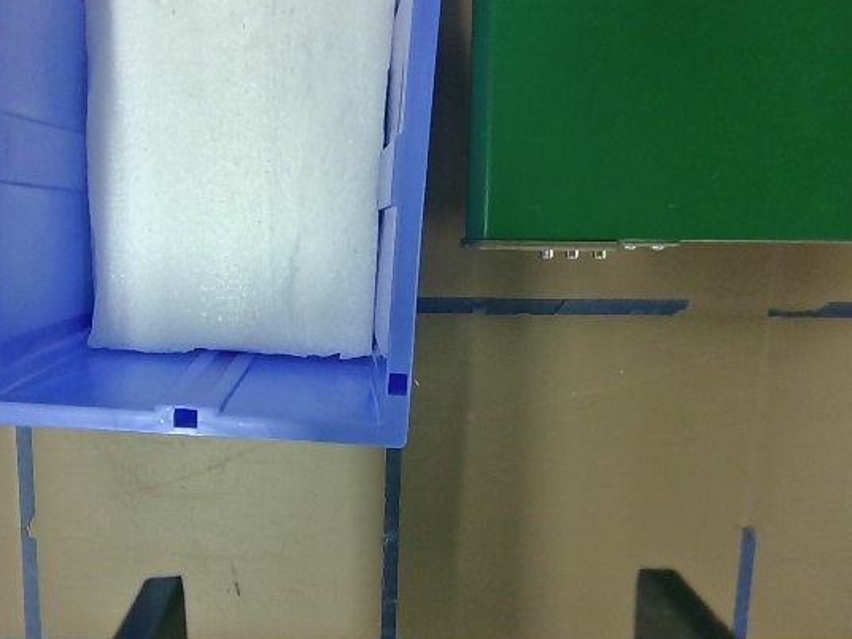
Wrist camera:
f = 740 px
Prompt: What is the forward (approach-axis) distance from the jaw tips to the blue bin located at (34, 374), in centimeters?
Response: 21.3 cm

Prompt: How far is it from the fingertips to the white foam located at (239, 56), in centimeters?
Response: 33.5 cm

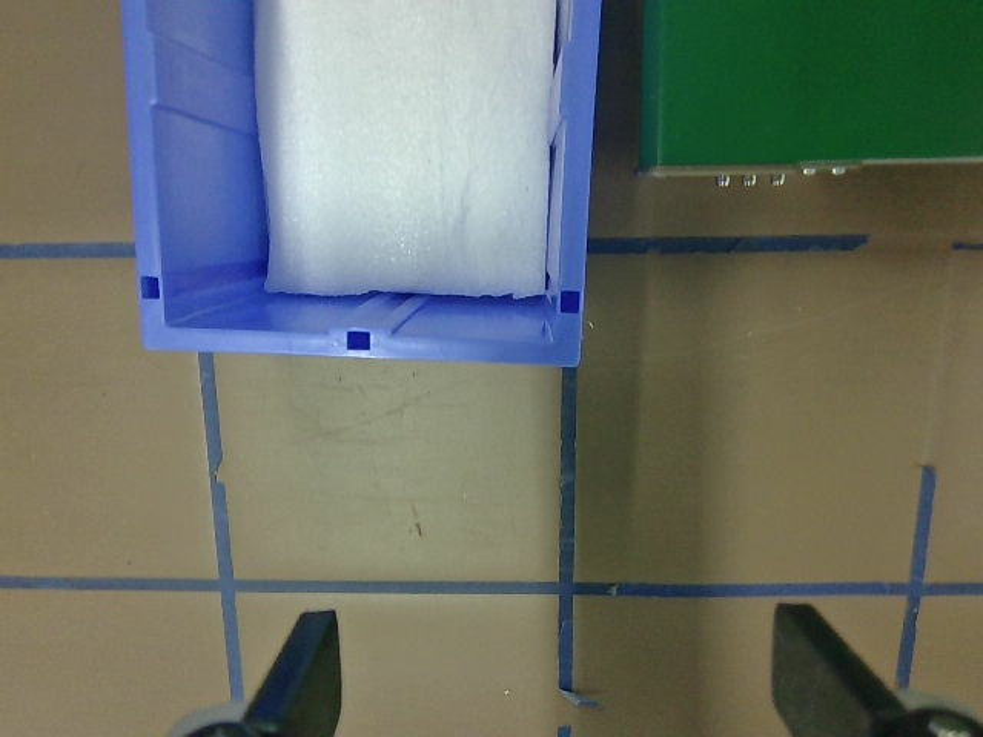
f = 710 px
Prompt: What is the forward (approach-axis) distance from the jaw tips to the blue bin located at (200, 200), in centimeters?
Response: 20.6 cm

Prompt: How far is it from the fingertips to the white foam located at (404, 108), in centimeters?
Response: 32.4 cm

